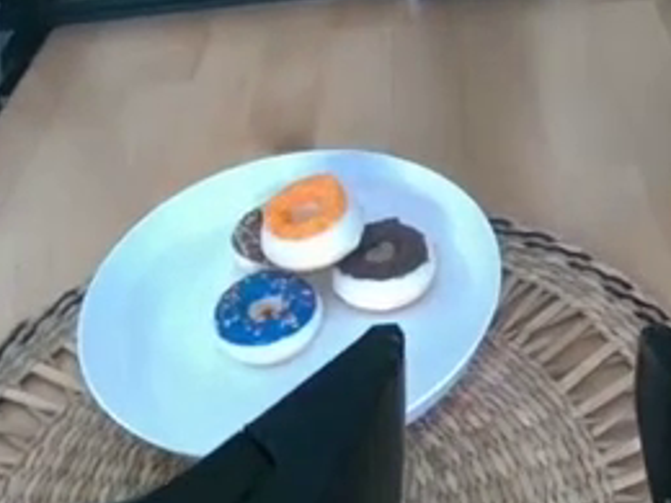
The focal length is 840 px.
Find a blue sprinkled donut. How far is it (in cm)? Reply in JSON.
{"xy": [267, 310], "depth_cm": 38.0}
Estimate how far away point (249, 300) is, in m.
0.384
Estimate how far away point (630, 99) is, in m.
0.521
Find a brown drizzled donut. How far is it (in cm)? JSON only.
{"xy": [393, 251], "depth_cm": 39.8}
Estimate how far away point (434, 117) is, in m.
0.530
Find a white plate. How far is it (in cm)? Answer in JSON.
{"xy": [169, 388], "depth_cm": 37.5}
